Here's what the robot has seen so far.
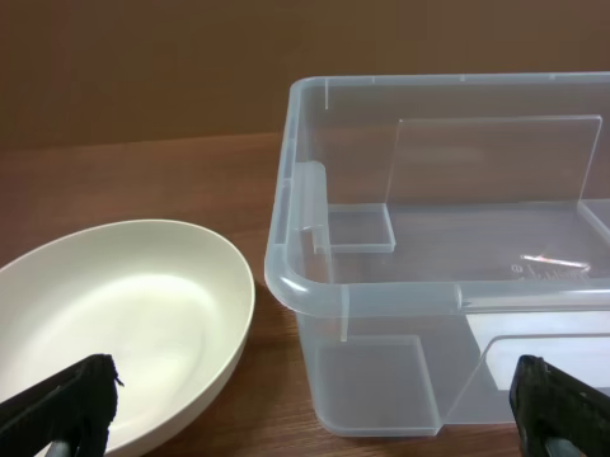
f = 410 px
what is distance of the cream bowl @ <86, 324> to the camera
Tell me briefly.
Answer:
About 31.7 centimetres from the camera.
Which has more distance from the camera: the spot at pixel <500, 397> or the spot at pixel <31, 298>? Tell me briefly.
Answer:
Probably the spot at pixel <31, 298>.
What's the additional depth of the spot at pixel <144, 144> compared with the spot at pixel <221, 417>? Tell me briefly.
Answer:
Looks like 33.2 centimetres.
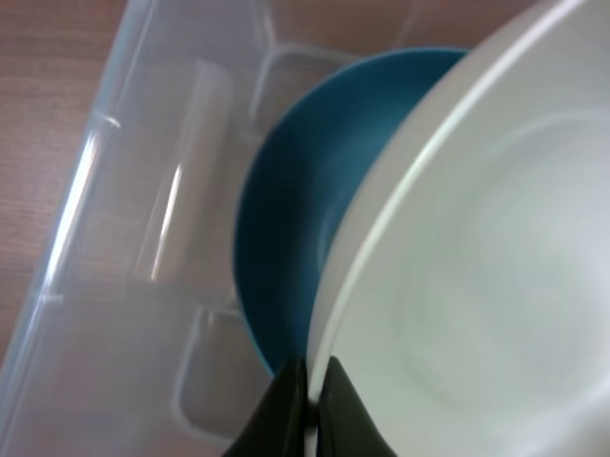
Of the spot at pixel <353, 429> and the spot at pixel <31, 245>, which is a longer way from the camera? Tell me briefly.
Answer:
It's the spot at pixel <31, 245>.
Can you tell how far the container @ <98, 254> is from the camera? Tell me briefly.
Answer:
Looks like 24.8 centimetres.
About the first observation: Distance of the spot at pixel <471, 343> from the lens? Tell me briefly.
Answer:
That's 17.8 centimetres.
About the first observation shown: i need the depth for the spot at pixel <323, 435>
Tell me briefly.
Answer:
The depth is 24.6 centimetres.
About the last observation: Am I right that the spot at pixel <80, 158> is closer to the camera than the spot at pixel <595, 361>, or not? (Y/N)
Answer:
N
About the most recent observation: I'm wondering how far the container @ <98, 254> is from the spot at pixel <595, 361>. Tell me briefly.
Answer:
Somewhere around 25.7 centimetres.
